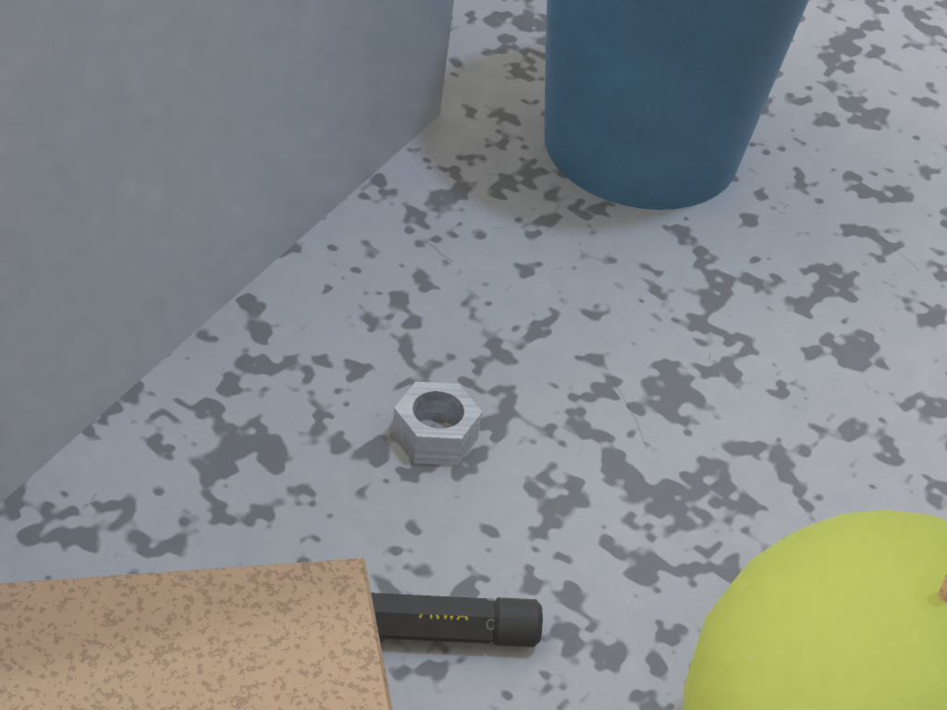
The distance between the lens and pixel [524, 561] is 0.410 metres.
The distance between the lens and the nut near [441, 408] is 0.433 metres.
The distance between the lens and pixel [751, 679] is 0.329 metres.
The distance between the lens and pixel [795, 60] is 0.547 metres.
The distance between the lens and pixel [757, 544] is 0.420 metres.
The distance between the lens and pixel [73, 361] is 0.405 metres.
